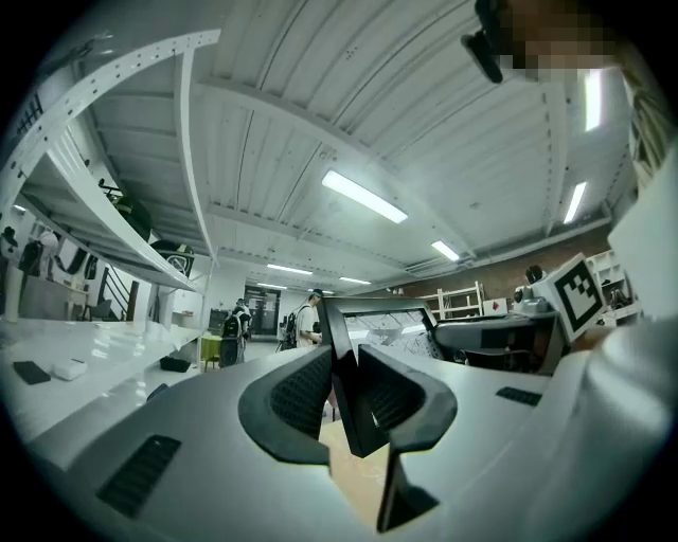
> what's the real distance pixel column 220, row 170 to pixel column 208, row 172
0.20 m
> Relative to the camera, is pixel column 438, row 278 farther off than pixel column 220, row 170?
Yes
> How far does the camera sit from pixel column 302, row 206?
2.32 m
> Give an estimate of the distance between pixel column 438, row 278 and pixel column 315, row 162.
4.64 m
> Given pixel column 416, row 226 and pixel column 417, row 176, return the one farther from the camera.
Pixel column 416, row 226
